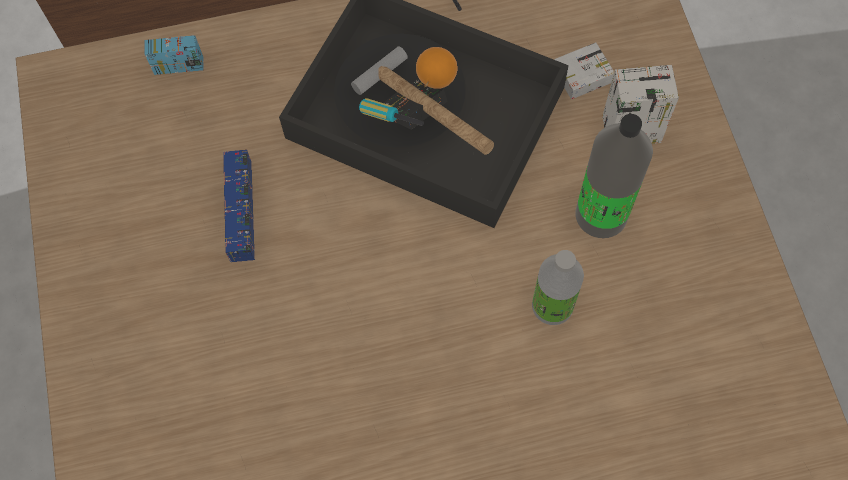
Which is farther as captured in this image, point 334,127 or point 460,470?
point 334,127

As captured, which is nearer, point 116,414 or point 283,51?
point 116,414

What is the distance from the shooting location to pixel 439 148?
1.831m

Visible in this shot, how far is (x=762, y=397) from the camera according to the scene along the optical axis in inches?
65.04

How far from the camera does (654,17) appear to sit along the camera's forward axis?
193.1cm

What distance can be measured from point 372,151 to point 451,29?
0.281m

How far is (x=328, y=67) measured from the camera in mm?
1874

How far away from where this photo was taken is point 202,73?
1902 millimetres

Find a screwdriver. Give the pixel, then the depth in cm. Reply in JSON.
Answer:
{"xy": [384, 112], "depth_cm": 177.8}

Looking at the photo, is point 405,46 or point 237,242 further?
point 405,46

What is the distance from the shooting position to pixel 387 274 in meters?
1.744

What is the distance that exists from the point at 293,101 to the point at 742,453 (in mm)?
919

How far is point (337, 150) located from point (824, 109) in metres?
1.707

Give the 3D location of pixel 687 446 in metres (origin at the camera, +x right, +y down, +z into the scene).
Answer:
(0.404, 0.317, 1.624)

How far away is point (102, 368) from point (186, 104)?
49.2 centimetres

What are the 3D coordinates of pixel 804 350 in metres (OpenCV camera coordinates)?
(0.604, 0.175, 1.680)

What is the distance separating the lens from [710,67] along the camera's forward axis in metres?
2.988

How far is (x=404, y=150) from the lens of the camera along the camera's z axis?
1830 millimetres
